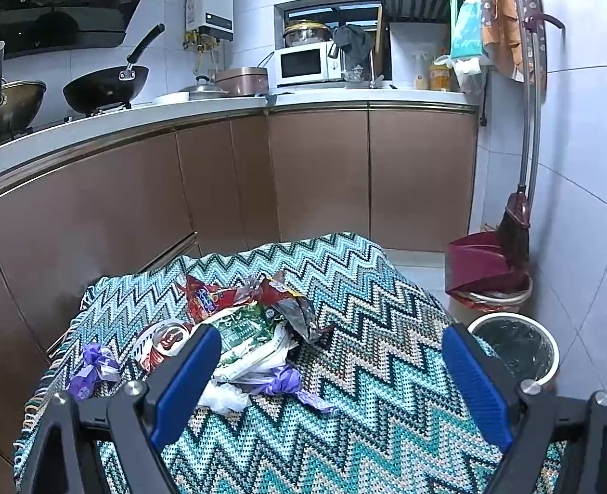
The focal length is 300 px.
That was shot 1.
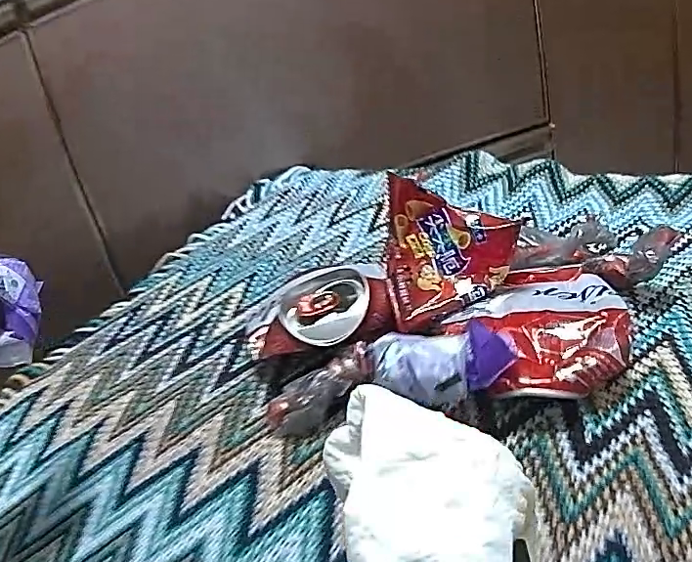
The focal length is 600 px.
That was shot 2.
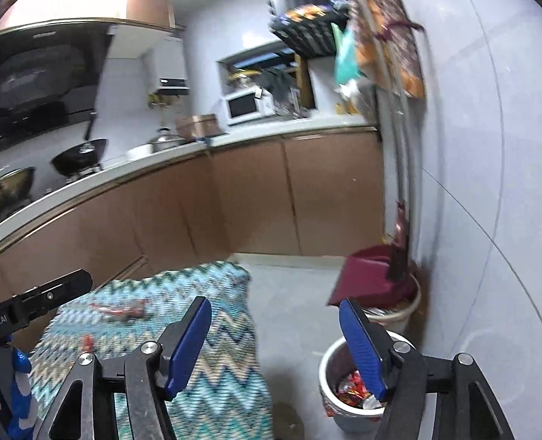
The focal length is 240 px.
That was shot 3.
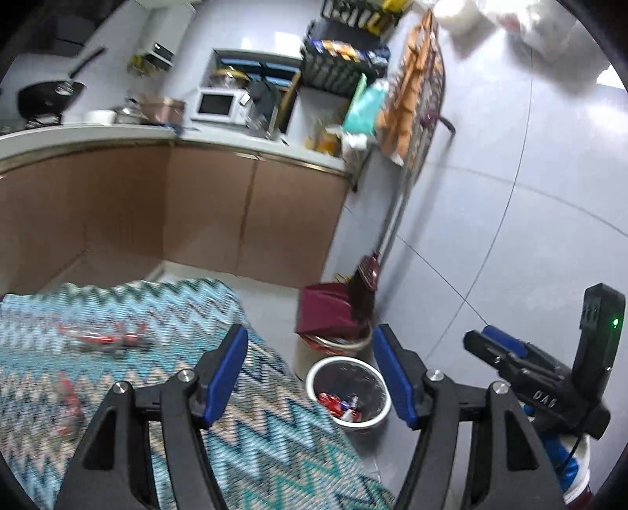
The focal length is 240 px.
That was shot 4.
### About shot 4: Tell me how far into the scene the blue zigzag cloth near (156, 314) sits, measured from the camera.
38.3 cm

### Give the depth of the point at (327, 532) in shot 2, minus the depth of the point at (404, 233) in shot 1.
-105.6 cm

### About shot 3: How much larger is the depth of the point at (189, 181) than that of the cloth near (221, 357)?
84.2 cm

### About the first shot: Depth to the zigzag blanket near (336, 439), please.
23.9 cm

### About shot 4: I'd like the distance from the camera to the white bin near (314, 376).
62.3 cm

